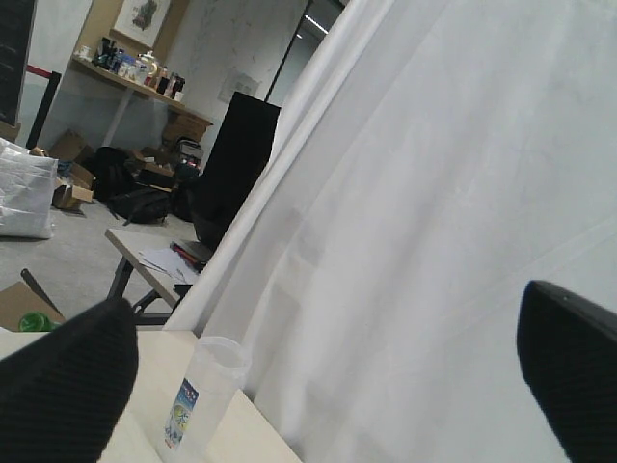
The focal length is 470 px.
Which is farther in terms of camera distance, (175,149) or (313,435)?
(175,149)

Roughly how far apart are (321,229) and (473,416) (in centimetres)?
37.8

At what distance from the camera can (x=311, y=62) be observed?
91.8 cm

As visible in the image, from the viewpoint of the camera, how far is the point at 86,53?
14.917 ft

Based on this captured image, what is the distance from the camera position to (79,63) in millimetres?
4553

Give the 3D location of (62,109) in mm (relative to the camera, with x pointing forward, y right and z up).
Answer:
(4639, -2373, 988)

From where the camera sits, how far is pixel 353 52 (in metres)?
0.892

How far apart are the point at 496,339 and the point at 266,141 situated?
0.830 meters

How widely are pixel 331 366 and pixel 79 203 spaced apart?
3961 millimetres

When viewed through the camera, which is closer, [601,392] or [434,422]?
[601,392]

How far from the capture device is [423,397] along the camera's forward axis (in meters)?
0.730

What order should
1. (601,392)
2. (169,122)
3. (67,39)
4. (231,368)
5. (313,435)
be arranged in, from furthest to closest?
(169,122), (67,39), (313,435), (231,368), (601,392)

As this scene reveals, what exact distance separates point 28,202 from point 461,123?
303.9cm

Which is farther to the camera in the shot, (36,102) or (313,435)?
(36,102)

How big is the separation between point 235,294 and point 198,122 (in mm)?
4643

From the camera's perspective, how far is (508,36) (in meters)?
0.761

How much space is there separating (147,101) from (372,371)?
4871 millimetres

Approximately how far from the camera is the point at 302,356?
85.3 centimetres

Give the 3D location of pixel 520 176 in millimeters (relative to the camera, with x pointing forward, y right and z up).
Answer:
(704, 313, 52)

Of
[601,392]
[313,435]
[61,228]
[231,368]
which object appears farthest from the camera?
[61,228]

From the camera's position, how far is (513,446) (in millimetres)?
651

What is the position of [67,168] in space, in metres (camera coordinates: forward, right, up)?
(4.498, -2.257, 0.407)

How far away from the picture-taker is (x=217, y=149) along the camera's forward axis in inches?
55.65
